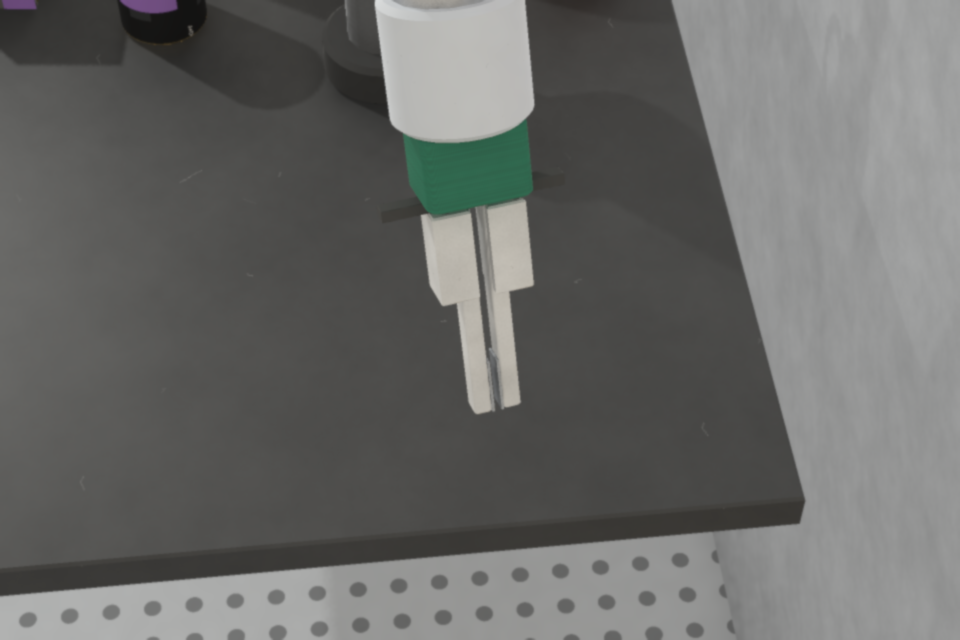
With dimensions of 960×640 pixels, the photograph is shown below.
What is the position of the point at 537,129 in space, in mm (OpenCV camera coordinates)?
(42, -139, 1338)

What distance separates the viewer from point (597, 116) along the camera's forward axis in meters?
1.347

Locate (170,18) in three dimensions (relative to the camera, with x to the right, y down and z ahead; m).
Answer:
(-0.233, -0.227, 1.373)

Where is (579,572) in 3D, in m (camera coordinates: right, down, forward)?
(0.120, 0.304, 2.202)

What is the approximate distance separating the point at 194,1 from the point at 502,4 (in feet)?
2.083

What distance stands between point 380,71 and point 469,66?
540mm

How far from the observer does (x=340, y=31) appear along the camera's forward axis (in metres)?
1.354

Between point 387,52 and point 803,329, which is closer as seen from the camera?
point 387,52

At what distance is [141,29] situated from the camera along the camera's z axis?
1382 mm

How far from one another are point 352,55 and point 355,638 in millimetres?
987

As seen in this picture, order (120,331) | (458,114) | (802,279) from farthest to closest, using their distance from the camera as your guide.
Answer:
(802,279)
(120,331)
(458,114)

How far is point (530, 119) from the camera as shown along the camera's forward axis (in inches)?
52.94

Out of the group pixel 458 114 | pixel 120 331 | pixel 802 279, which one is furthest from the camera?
pixel 802 279

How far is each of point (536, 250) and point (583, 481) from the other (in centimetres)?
19.5

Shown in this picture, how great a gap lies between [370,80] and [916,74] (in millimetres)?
395

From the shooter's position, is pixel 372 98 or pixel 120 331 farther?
pixel 372 98

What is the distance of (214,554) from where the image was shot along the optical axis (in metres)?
1.106

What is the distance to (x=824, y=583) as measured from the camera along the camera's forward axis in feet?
5.593

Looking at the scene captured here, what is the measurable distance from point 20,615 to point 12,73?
971 millimetres

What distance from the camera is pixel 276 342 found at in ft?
3.965

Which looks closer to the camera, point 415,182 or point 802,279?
point 415,182

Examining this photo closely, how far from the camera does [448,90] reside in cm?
80.2

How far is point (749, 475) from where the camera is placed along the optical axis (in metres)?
1.141
